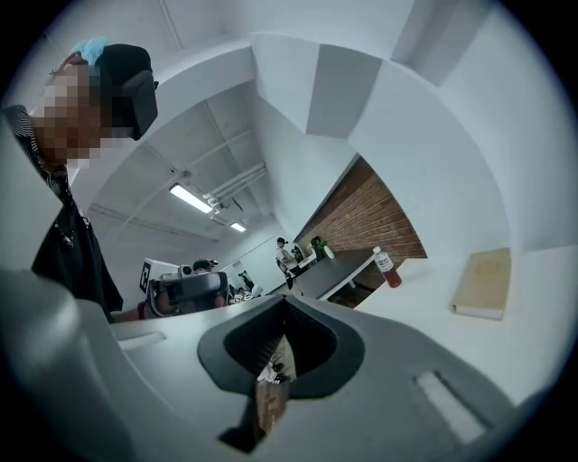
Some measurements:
The distance separating the surface at x=196, y=127 and the surface at x=228, y=184 is roughly 1.18 m.
The depth of the surface at x=228, y=184 exceeds that of the surface at x=198, y=288 by 2.36 m.
Seen from the camera, the surface at x=349, y=183 lies at a depth of 1.01 m.
The camera sees the surface at x=232, y=139 at a depth of 1.87 m.
The surface at x=200, y=164 is more remote from the camera than the surface at x=196, y=127 by 0.59 m.
The surface at x=218, y=110 is at a depth of 1.35 m.
Going straight from the surface at x=198, y=288 to the surface at x=218, y=110 covers 2.19 m.
